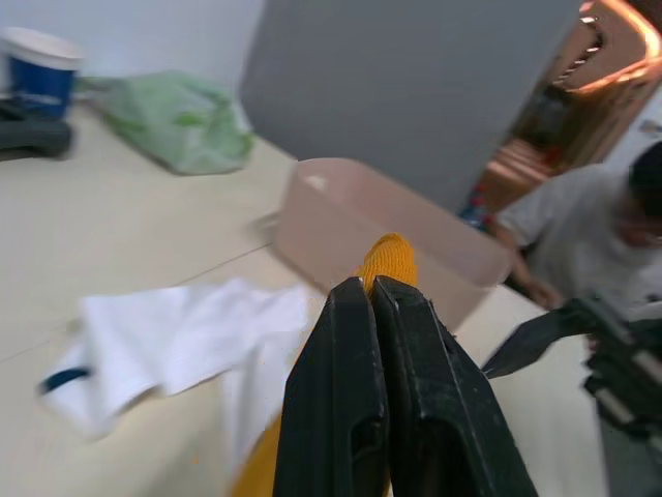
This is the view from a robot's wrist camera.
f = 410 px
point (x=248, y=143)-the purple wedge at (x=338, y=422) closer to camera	not visible
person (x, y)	(x=580, y=227)
